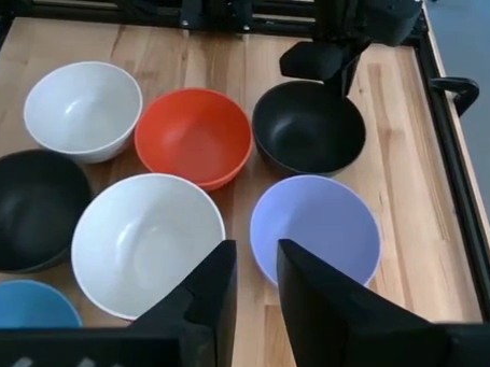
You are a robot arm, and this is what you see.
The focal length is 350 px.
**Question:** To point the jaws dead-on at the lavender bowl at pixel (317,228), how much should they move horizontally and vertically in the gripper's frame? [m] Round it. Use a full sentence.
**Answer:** The alignment correction needed for the lavender bowl at pixel (317,228) in the gripper frame is 0.10 m right and 0.14 m down.

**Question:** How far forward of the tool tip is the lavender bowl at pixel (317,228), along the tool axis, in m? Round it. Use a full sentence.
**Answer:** In the pointing direction, the distance still to close between the jaws and the lavender bowl at pixel (317,228) is 0.31 m.

